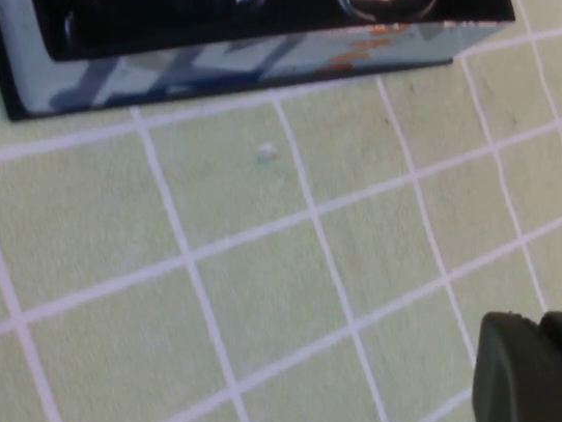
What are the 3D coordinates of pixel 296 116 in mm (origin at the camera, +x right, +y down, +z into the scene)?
(5, -32, 214)

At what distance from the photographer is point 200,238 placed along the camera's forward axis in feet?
0.621

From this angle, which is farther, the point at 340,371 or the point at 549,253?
the point at 549,253

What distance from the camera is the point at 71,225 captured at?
6.85 inches

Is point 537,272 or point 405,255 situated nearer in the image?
point 405,255

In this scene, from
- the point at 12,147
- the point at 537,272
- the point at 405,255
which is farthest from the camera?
the point at 537,272

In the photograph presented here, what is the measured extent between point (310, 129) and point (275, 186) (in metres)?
0.026

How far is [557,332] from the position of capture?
3.93 inches

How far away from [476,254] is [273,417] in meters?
0.108

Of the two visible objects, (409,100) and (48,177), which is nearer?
(48,177)

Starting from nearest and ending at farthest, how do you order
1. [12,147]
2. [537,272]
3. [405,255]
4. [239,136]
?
[12,147] < [239,136] < [405,255] < [537,272]

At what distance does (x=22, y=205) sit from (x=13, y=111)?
25mm

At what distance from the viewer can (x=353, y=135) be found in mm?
225

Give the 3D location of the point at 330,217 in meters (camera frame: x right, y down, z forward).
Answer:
(0.017, 0.002, 0.214)

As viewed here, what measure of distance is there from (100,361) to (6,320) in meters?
0.026

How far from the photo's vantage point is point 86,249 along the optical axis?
0.572 feet

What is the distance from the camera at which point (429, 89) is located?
25.0 centimetres

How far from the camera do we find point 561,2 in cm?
30.9

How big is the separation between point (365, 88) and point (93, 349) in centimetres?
13.2

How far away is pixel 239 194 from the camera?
0.198 metres

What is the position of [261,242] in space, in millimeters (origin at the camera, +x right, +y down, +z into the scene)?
(-6, 10, 199)

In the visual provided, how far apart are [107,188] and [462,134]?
0.147 m

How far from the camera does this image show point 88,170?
179mm
